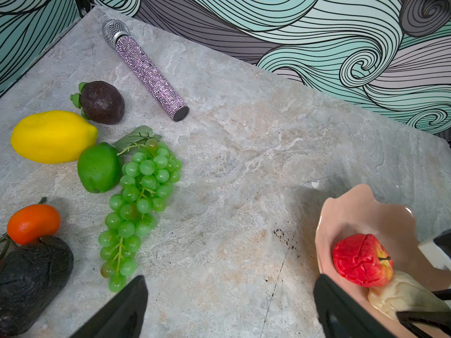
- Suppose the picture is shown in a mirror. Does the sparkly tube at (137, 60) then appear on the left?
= no
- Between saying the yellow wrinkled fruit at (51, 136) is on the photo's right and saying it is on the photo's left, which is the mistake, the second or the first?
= the first
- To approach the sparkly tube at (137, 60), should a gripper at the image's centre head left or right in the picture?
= left
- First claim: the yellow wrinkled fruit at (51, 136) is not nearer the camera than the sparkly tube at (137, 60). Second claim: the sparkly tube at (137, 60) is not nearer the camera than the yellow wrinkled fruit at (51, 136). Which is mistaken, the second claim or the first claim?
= the first claim
